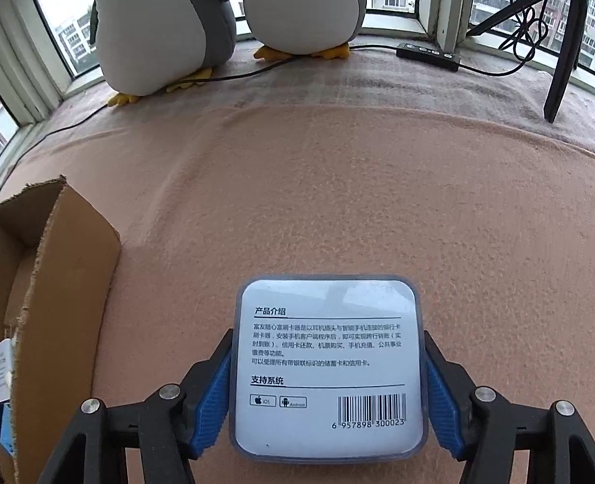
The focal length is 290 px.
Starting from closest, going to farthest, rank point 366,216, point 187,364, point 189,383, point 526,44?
1. point 189,383
2. point 187,364
3. point 366,216
4. point 526,44

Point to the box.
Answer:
(39, 279)

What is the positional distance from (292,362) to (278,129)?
0.555ft

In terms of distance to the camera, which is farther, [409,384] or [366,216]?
[366,216]

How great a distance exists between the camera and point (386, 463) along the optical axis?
96 mm

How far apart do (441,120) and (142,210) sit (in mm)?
232

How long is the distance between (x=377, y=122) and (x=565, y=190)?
0.512 ft

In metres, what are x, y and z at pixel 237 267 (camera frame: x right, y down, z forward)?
(-0.032, 0.013, 0.155)

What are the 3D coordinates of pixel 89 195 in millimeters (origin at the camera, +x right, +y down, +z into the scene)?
(-191, -45, 216)

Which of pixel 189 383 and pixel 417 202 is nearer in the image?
pixel 189 383

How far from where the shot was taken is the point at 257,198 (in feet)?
0.580

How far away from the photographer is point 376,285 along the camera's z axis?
0.105 m

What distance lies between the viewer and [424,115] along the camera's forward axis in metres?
0.195

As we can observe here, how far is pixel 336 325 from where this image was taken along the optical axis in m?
0.099

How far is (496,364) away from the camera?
10.7 centimetres

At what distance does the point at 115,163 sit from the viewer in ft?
0.756

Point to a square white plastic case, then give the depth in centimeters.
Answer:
[328,369], 9.2 centimeters

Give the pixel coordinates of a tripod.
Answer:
[567, 49]

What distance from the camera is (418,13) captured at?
267 millimetres

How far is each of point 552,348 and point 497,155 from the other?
138 millimetres
